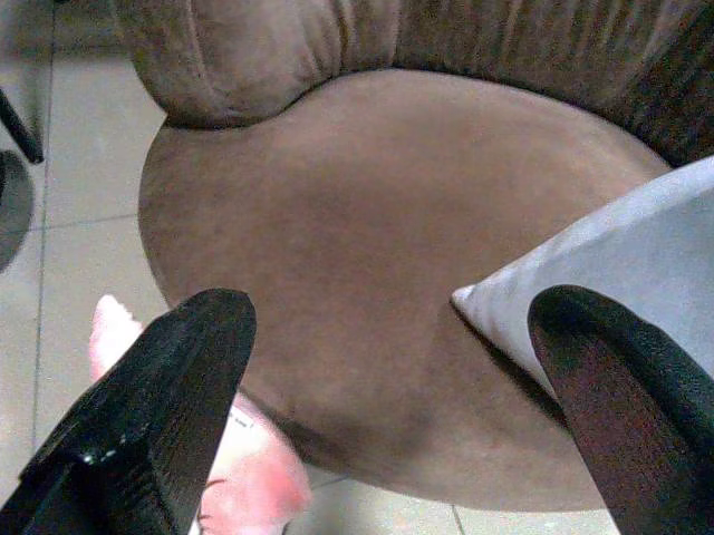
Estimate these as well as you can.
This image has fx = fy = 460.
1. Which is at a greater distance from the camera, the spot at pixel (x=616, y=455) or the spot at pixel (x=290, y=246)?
the spot at pixel (x=290, y=246)
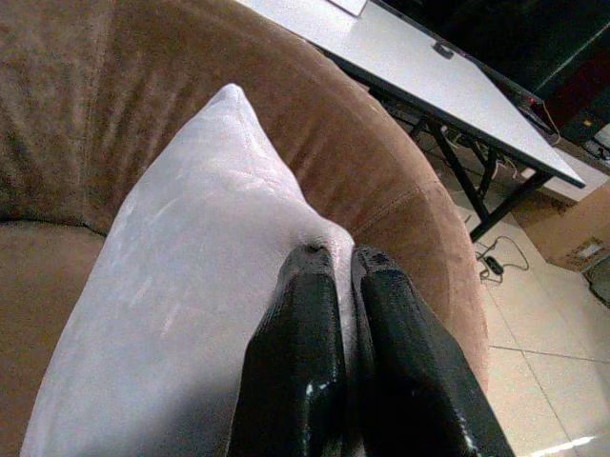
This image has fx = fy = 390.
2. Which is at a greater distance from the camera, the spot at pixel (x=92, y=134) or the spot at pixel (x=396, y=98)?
the spot at pixel (x=396, y=98)
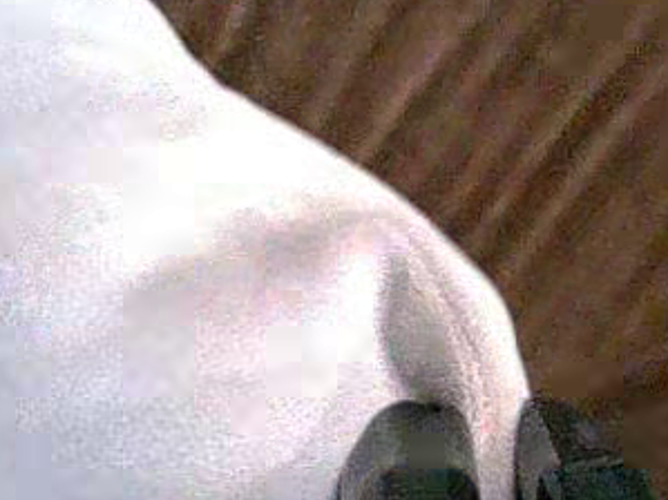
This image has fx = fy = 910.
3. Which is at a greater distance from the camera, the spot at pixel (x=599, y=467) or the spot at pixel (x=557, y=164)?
the spot at pixel (x=557, y=164)
